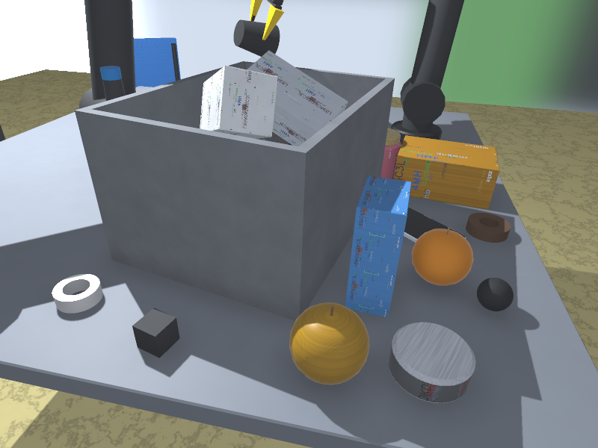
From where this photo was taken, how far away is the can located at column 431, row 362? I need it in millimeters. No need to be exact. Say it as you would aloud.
four hundred sixteen millimetres
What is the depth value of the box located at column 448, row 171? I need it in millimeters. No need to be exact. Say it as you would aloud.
seven hundred sixty-four millimetres
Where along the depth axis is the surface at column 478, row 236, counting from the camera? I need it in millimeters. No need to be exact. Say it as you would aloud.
six hundred eighty-three millimetres
